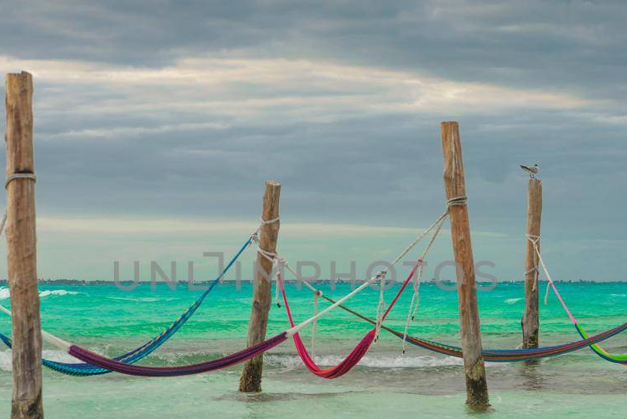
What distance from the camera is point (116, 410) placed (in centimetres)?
1172

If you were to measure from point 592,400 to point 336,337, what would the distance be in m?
14.4

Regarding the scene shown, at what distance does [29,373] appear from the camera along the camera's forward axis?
7577 mm

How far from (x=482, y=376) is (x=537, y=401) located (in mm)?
1586

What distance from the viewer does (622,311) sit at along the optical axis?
46.8m

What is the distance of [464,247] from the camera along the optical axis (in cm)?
1040

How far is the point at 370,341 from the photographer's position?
1123 centimetres

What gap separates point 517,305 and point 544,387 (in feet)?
137

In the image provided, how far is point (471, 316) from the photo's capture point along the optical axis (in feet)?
34.7

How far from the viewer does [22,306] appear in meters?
7.52

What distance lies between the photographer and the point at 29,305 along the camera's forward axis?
297 inches

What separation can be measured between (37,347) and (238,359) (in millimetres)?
3166

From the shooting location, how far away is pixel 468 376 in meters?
11.2

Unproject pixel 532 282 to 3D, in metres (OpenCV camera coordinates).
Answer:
(3.61, 1.22, 16.51)

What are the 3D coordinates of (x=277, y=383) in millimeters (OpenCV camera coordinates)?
(-535, 2605, 14846)

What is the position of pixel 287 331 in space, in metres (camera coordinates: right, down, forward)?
(-0.28, 1.33, 10.79)

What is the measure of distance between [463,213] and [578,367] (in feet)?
26.6
